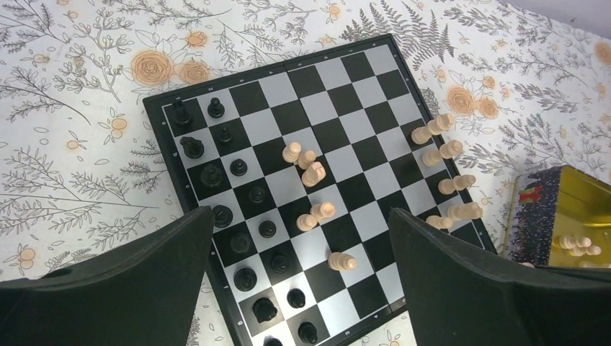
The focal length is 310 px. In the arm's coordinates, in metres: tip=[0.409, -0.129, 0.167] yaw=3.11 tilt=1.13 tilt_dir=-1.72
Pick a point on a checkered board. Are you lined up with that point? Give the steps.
Checkered board: at (333, 100)
Where the gripper would land if lowered straight down: (268, 232)
Gap right in the picture ≈ 0.065 m
Gap up in the picture ≈ 0.138 m
Picture right, in the arm's axes = (cos(yaw), sin(yaw)) = (cos(3.11), sin(3.11)) = (-1.000, 0.032)
Picture up, in the arm's axes = (-sin(yaw), cos(yaw)) = (-0.032, -1.000)
Move = gap right × picture right + gap up × picture up = 0.065 × (-1.000, 0.032) + 0.138 × (-0.032, -1.000) = (-0.069, -0.136) m
Target = tip + move = (0.409, -0.129) + (-0.069, -0.136) = (0.340, -0.265) m
Distance to move = √((-0.069)² + (-0.136)²) = 0.153 m
Lined up (within 0.02 m)? 0.153 ≥ 0.02, so no
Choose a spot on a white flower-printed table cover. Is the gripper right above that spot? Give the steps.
White flower-printed table cover: at (512, 70)
Where the gripper would land if lowered straight down: (268, 232)
Gap right in the picture ≈ 0.328 m
Gap up in the picture ≈ 0.225 m
Picture right, in the arm's axes = (cos(yaw), sin(yaw)) = (cos(3.11), sin(3.11)) = (-1.000, 0.032)
Picture up, in the arm's axes = (-sin(yaw), cos(yaw)) = (-0.032, -1.000)
Move = gap right × picture right + gap up × picture up = 0.328 × (-1.000, 0.032) + 0.225 × (-0.032, -1.000) = (-0.335, -0.215) m
Target = tip + move = (0.409, -0.129) + (-0.335, -0.215) = (0.074, -0.344) m
Distance to move = √((-0.335)² + (-0.215)²) = 0.398 m
Lined up (within 0.02 m)? 0.398 ≥ 0.02, so no
